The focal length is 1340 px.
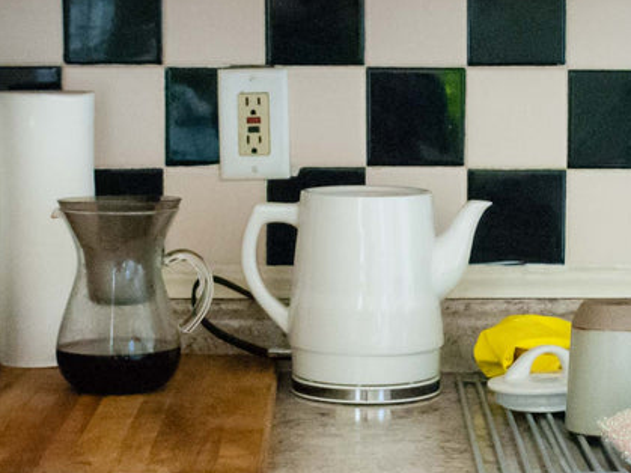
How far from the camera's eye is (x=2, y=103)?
1756 millimetres

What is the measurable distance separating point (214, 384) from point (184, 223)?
1.02ft

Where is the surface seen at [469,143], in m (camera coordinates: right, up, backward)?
(0.22, 0.13, -1.88)

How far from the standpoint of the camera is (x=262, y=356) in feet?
5.96

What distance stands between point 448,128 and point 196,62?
0.37 metres

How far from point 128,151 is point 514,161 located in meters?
0.55

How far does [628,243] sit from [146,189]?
69 cm

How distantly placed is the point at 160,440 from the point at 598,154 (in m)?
0.78

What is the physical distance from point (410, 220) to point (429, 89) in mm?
326

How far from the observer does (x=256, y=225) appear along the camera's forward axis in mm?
1673

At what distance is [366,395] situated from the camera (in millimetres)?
1628

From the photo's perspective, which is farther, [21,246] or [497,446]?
[21,246]

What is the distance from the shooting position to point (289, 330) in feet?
5.52

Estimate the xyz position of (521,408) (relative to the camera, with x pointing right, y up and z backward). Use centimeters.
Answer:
(24, -20, -158)

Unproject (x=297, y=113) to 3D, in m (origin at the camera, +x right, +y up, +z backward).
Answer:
(-0.03, 0.17, -1.89)

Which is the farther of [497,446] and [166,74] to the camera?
[166,74]

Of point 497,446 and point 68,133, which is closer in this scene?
point 497,446

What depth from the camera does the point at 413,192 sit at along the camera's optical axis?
1669 millimetres

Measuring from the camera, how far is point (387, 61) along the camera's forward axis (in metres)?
1.87

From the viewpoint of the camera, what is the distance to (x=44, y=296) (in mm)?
1785

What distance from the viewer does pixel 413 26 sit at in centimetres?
186
